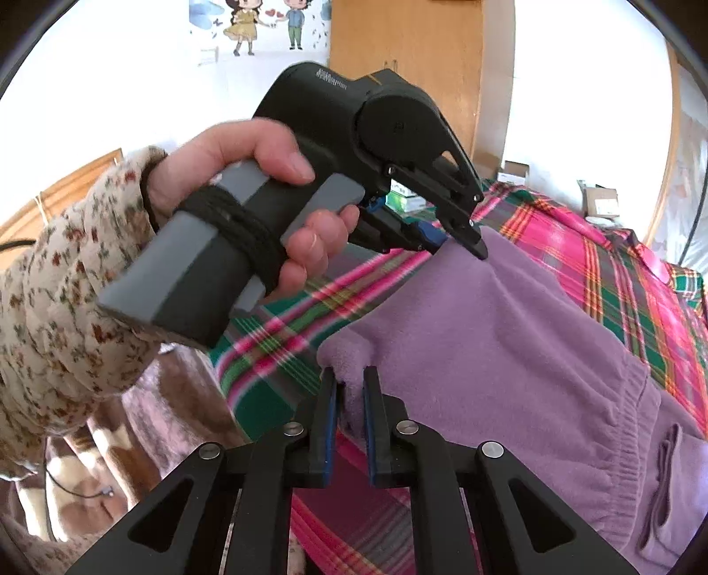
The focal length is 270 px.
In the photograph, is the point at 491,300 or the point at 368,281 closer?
the point at 491,300

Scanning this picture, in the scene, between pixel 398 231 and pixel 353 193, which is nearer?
pixel 353 193

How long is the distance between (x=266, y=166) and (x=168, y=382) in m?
0.480

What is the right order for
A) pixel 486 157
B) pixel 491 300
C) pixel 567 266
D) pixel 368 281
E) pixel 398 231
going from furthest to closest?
pixel 486 157
pixel 567 266
pixel 368 281
pixel 398 231
pixel 491 300

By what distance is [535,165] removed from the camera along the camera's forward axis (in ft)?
3.618

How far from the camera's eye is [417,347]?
0.139 m

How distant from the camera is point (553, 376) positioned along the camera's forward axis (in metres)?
0.126

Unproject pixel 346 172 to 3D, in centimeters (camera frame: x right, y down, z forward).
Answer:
(-0.3, -6.2, 11.7)

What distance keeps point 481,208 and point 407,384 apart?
0.379 meters

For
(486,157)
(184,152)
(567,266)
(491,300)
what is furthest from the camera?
(486,157)

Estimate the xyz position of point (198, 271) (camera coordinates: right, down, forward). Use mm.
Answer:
(-44, -10, 69)

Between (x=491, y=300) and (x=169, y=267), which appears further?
(x=491, y=300)

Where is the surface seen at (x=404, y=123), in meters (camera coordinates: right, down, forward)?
(0.022, -0.079, 0.099)

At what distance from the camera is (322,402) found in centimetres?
9.0

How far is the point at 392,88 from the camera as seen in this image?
9.0cm

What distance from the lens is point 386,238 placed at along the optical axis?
0.200 meters

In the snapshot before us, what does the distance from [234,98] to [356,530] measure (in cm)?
134.6

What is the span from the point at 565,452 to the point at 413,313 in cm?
12.0

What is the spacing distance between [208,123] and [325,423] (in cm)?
124.9

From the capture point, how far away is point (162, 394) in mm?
383

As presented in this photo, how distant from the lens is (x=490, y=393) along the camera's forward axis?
5.01 inches

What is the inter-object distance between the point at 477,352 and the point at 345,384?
8.1 centimetres

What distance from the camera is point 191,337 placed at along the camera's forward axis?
6.6cm
